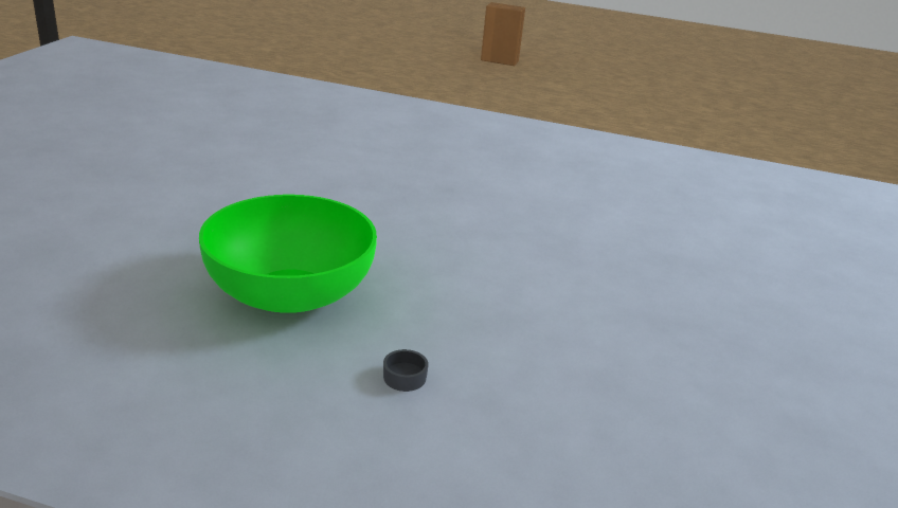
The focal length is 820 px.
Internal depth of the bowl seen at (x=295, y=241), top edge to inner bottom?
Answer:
~5 centimetres
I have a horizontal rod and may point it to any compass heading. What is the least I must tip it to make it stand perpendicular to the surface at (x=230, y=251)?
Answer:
~38°
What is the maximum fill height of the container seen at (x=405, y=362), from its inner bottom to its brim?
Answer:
~1 centimetre
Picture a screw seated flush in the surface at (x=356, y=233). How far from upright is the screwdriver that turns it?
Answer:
~75°
